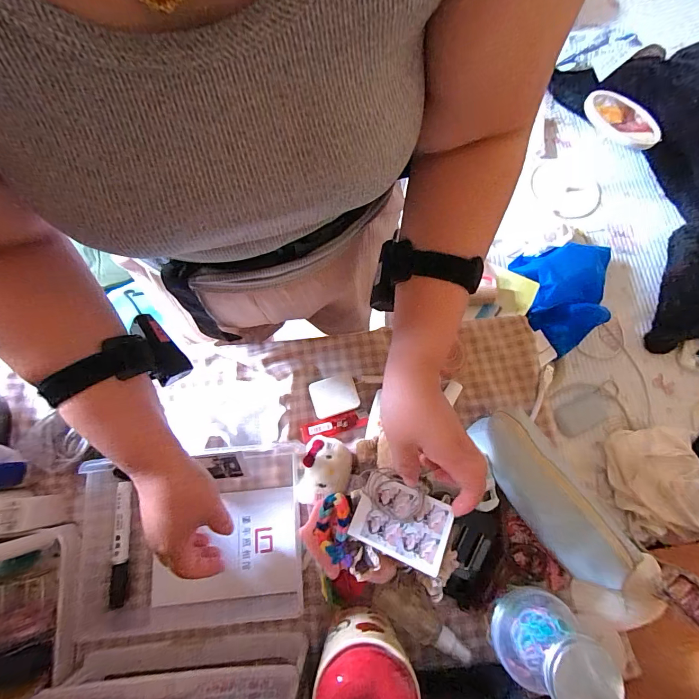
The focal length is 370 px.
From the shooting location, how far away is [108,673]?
15.03 inches

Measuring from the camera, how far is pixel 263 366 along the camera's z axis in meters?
0.465

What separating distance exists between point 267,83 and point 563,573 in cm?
53.2

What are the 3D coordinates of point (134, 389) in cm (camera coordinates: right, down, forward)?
(-18.1, 3.4, 31.1)

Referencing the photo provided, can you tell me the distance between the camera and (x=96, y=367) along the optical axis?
0.962 ft

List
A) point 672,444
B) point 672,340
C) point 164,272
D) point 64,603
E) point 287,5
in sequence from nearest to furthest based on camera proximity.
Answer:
point 287,5, point 164,272, point 64,603, point 672,444, point 672,340

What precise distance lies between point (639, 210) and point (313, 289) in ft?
3.332

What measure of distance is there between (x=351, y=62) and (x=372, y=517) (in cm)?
35.2

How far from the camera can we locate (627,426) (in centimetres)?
78.1

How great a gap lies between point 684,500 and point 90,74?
102.4 centimetres

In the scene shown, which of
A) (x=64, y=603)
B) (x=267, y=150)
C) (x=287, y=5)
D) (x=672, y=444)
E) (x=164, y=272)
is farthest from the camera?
(x=672, y=444)

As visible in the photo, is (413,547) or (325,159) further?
(413,547)

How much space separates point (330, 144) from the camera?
0.204m

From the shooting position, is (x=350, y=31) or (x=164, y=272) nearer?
(x=350, y=31)

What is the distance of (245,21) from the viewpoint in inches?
6.00

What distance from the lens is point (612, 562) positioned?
366 mm

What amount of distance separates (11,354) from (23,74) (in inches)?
7.66

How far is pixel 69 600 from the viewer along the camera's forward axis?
0.380 metres

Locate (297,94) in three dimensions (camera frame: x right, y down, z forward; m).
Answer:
(-0.025, -0.124, 0.181)

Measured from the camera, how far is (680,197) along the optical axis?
3.017 feet

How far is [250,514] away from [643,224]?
1.114 metres

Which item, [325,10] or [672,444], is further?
[672,444]

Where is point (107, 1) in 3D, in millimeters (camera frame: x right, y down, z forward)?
(-92, -133, 141)
